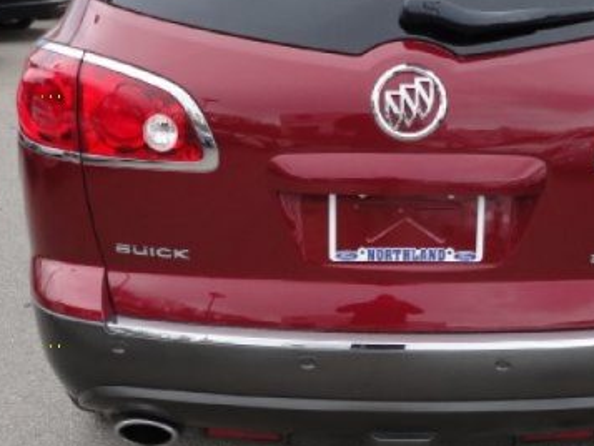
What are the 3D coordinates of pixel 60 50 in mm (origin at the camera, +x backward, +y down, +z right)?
(-2325, -388, -531)

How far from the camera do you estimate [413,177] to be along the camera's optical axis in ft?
6.93

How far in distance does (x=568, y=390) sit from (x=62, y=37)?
140 centimetres

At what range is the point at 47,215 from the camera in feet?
7.73

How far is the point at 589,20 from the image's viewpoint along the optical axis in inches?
85.6

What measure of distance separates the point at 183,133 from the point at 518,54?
0.74m

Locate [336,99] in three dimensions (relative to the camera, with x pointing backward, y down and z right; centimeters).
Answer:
(-211, -26, 9)

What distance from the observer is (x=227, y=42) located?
2197mm

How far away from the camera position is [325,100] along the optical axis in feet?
6.94

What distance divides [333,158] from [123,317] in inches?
24.0

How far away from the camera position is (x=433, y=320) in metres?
2.17

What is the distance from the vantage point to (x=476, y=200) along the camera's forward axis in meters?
2.14

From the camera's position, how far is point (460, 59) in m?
2.12

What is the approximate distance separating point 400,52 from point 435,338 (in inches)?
24.5

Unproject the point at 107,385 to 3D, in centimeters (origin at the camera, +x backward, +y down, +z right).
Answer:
(-233, 37, -43)

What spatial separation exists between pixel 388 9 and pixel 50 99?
0.78 meters

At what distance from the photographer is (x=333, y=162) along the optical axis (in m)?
2.14

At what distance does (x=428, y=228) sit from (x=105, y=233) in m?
0.73
